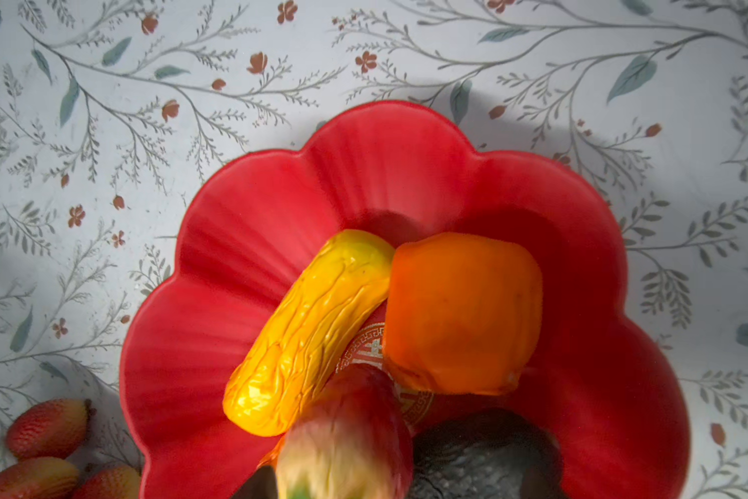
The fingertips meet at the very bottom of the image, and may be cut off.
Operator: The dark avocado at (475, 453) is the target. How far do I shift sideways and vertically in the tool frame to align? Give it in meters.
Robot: right: 0.032 meters, down: 0.029 meters
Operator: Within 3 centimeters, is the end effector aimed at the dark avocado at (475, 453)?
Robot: no
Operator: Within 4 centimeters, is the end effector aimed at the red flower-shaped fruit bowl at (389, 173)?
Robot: no
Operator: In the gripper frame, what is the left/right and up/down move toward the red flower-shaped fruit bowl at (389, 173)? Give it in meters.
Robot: left: 0.004 meters, up: 0.060 meters
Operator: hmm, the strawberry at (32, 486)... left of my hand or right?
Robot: left
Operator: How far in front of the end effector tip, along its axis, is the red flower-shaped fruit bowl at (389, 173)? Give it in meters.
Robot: 0.121 meters
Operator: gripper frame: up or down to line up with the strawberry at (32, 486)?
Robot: down
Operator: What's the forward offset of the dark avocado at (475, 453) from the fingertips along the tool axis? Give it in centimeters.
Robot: 3.3 centimeters
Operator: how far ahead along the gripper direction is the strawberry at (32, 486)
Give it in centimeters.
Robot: 5.9 centimeters
